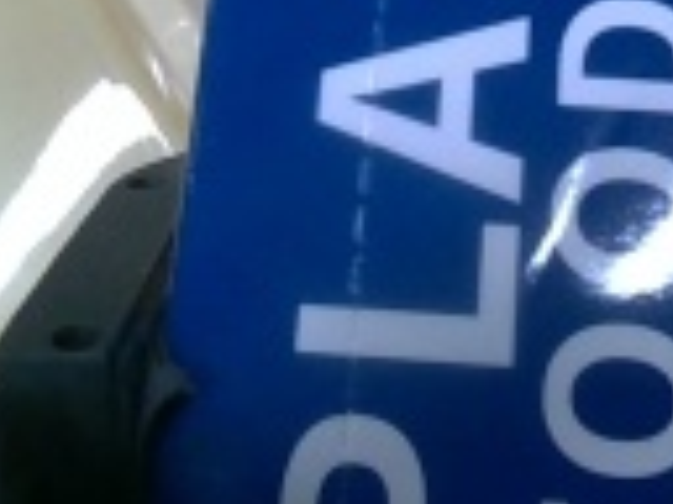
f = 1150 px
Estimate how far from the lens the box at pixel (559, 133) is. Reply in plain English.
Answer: Estimated at 8.4 cm.
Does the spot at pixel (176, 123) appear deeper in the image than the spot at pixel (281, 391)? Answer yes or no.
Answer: yes
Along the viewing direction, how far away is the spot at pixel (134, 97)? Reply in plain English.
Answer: I'd estimate 34.7 cm.
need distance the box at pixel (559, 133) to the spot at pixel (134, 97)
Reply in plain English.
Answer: About 27.7 cm, straight-line.
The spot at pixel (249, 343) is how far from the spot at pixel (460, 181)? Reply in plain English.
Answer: Around 1.9 cm.
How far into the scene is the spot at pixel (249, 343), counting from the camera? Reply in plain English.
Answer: The spot at pixel (249, 343) sits about 8.3 cm away.
